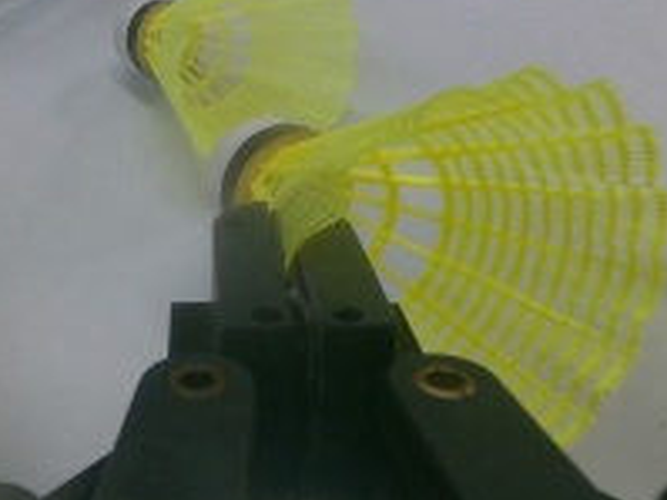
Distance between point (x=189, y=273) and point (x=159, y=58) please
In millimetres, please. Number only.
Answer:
71
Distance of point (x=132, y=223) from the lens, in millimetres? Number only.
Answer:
207
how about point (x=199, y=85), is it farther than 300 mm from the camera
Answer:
No.
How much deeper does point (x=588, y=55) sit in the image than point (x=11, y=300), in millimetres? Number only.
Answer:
57
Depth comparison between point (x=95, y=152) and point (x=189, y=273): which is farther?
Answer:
point (x=95, y=152)
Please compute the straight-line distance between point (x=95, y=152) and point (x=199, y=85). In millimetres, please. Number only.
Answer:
40
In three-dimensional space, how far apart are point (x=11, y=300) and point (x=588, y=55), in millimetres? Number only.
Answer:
195
